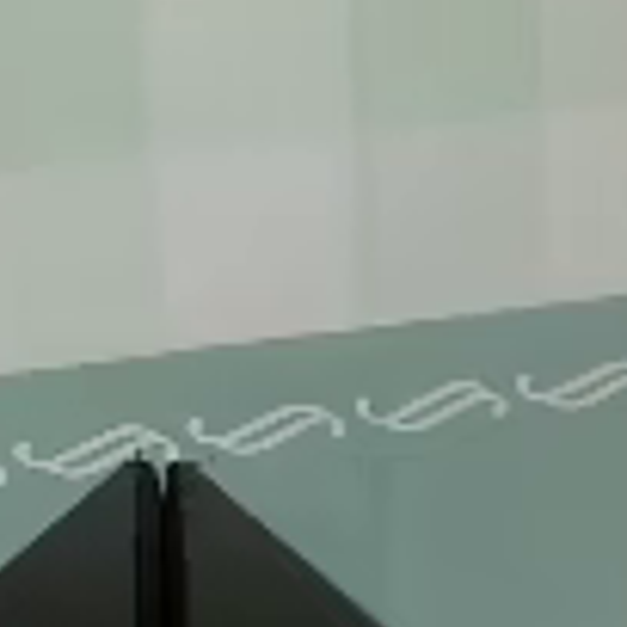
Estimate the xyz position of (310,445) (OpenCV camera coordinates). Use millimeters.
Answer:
(-1, 27, 308)

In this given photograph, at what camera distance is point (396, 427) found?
31.2 cm

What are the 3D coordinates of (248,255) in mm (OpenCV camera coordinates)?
(-13, -12, 295)

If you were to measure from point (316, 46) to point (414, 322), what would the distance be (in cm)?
6.1

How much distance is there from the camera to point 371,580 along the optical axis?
31.9cm

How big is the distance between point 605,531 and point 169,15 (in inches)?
5.82

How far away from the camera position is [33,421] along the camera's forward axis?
0.958 ft

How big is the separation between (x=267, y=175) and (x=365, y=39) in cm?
3.2

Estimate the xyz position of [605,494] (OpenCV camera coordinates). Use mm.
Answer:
(63, 39, 329)

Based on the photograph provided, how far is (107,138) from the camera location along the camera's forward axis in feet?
0.923

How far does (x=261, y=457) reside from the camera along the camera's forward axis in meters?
0.306

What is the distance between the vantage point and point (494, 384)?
31.5 centimetres

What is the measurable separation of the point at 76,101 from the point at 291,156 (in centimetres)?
4.4

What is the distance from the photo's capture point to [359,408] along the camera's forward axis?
30.9 cm

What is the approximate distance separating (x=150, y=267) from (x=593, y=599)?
0.413 ft

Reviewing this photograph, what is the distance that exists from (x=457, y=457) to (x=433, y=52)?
86mm

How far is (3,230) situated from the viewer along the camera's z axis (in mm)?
281

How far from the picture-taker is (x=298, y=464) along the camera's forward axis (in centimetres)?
30.8
